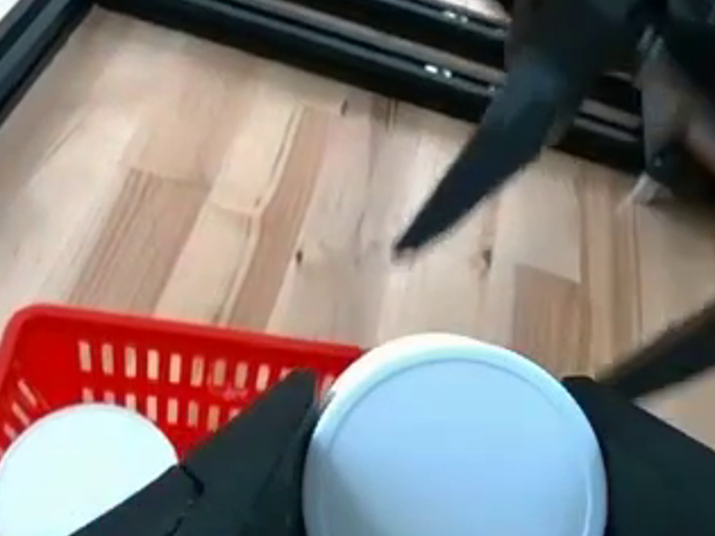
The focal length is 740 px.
Q1. Estimate the true distance between the red basket @ x=141, y=364 and the surface at x=323, y=57. I need it in cm. Roughly is fine.
A1. approximately 22 centimetres

Q2. how far between the surface at x=51, y=423 and the surface at x=384, y=362
I need it in cm. Roughly is fine.
A2. approximately 13 centimetres

Q3. Compute the depth of the red basket @ x=141, y=364 in camera coordinates. I need it in cm. Roughly is fine.
A3. approximately 23 centimetres

Q4. Quick one: the surface at x=384, y=362 nearer the lens than the surface at x=702, y=291?
A4. yep

Q5. When you look at this photo, can you tell me which of the two, the surface at x=94, y=260 or the surface at x=543, y=96, is positioned farther away from the camera that took it?
A5. the surface at x=94, y=260

Q6. Can you estimate how far the surface at x=94, y=260 is from the surface at x=557, y=80? I need it in cm. Roughly is fine.
A6. approximately 20 centimetres

Q7. Guess how far the surface at x=51, y=423 is from the lens. I need it in cm. Roughly is fine.
A7. approximately 19 centimetres

Q8. From the camera, how far is the surface at x=323, y=57? I need it in cm. Roughly is fine.
A8. approximately 40 centimetres

